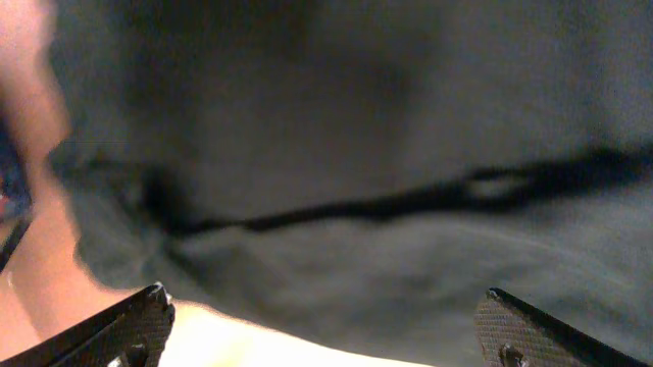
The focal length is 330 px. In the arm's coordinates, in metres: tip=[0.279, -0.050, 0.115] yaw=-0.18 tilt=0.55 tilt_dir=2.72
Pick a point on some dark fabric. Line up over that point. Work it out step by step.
Dark fabric: pixel (339, 162)
Going straight down, the gripper lands at: (431, 188)
Gap right in the image ≈ -0.061 m
Gap up in the image ≈ 0.008 m
Image right, in the arm's axes = (cos(yaw), sin(yaw)) = (cos(-0.18), sin(-0.18)) = (0.984, -0.179)
Image up, in the arm's axes = (-sin(yaw), cos(yaw)) = (0.179, 0.984)
Move = gap right × image right + gap up × image up = -0.061 × (0.984, -0.179) + 0.008 × (0.179, 0.984) = (-0.059, 0.019) m
Goal = tip + move = (0.279, -0.050) + (-0.059, 0.019) = (0.220, -0.031) m
Distance to move = √((-0.059)² + 0.019²) = 0.062 m
Already lined up (within 0.02 m)? 0.062 ≥ 0.02, so no
